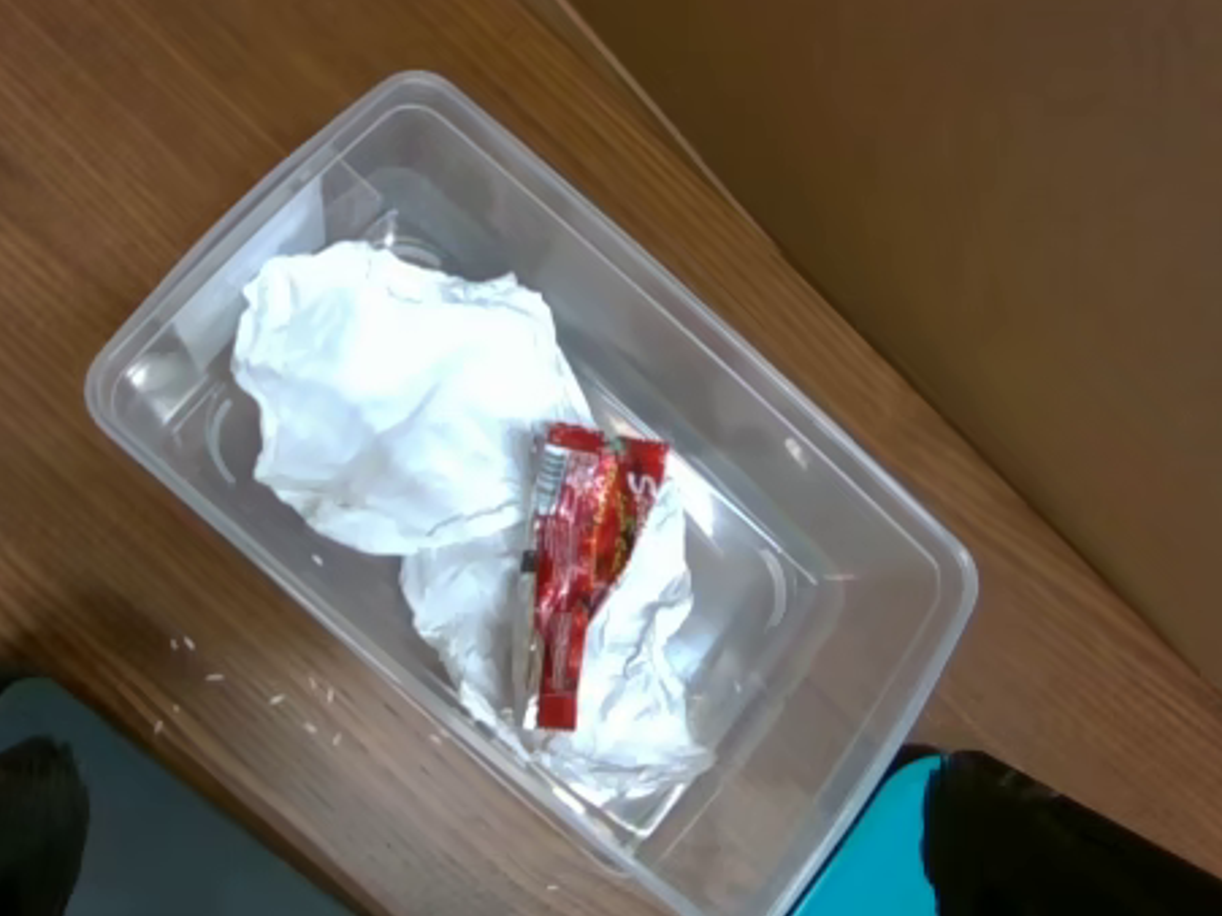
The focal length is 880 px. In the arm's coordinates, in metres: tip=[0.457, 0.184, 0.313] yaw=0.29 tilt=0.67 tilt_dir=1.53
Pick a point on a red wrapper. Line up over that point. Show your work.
Red wrapper: at (567, 565)
Going straight down, the gripper lands at: (332, 662)
Gap right in the picture ≈ 0.097 m
Gap up in the picture ≈ 0.044 m
Picture right, in the arm's axes = (cos(yaw), sin(yaw)) = (cos(0.29), sin(0.29)) = (0.958, 0.286)
Picture up, in the arm's axes = (-sin(yaw), cos(yaw)) = (-0.286, 0.958)
Move = gap right × picture right + gap up × picture up = 0.097 × (0.958, 0.286) + 0.044 × (-0.286, 0.958) = (0.080, 0.070) m
Target = tip + move = (0.457, 0.184) + (0.080, 0.070) = (0.537, 0.254) m
Length of the move = √(0.080² + 0.070²) = 0.106 m
Lined up before moving (within 0.02 m)? 0.106 ≥ 0.02, so no
